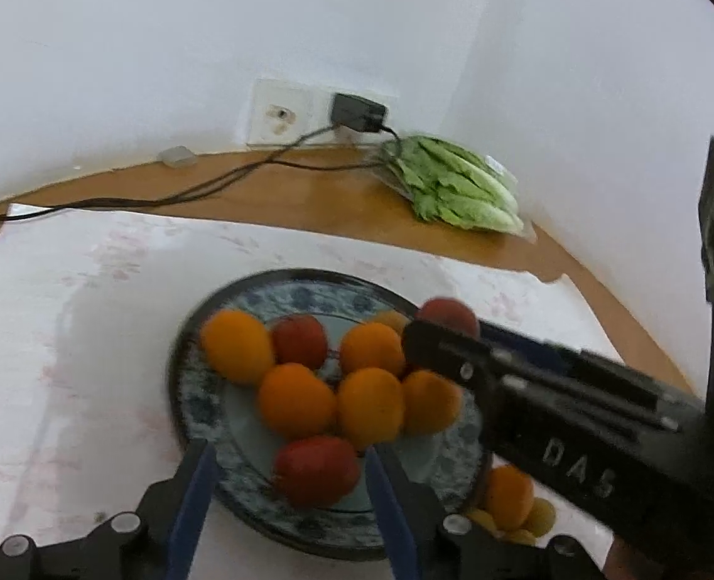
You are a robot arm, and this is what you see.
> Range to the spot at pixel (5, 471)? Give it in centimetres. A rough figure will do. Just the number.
10
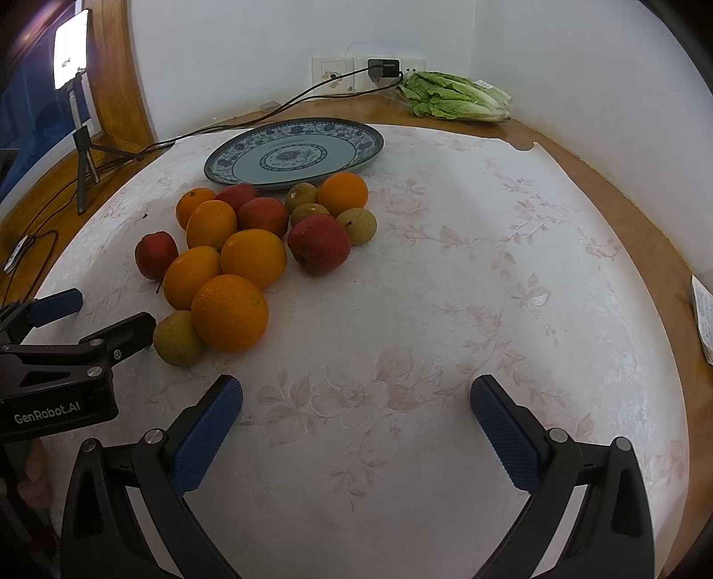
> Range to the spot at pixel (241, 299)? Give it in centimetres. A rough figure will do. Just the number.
11
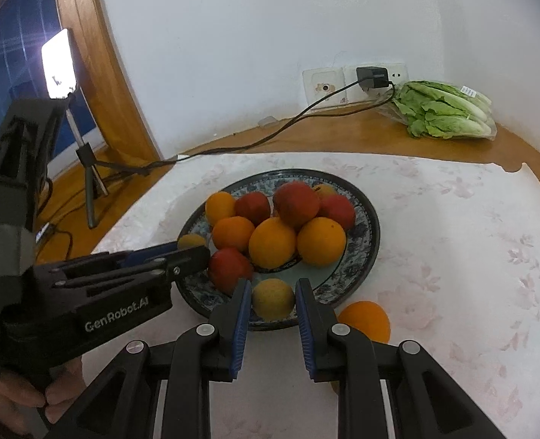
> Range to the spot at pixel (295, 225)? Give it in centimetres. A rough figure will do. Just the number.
16
